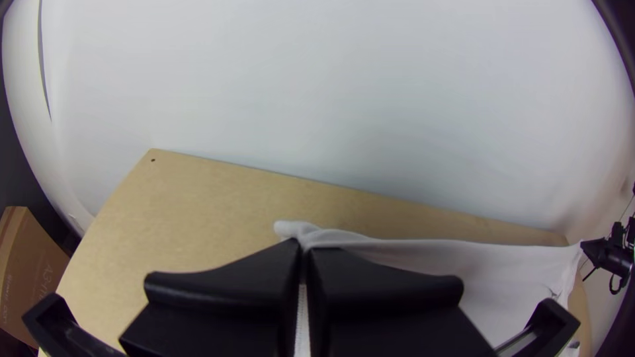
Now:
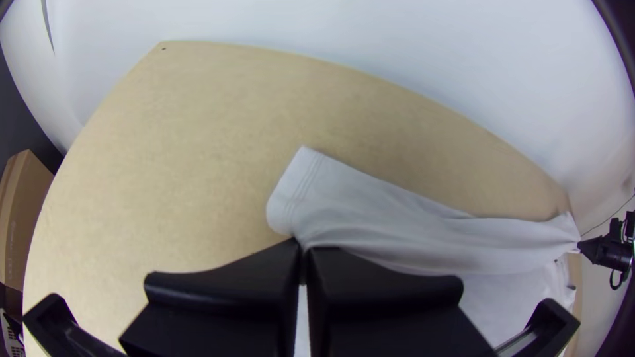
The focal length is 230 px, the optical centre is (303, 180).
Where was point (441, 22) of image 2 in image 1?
[431, 123]
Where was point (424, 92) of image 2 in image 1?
[414, 194]
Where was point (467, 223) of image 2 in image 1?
hidden
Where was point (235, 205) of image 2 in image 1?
hidden
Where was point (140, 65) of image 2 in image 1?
[131, 178]
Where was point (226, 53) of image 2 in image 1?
[214, 174]
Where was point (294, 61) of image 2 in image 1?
[281, 185]
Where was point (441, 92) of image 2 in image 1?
[432, 190]
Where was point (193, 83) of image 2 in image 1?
[182, 214]
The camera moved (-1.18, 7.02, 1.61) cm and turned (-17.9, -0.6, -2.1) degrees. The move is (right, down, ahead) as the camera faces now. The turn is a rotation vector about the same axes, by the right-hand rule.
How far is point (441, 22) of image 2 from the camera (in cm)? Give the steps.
Same point in image 1: (431, 123)
Lens distortion: too large to triangulate
Estimated depth ≈ 21.7 cm
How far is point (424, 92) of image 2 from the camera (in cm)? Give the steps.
Same point in image 1: (414, 194)
Lens distortion: too large to triangulate
Estimated depth ≈ 32.6 cm
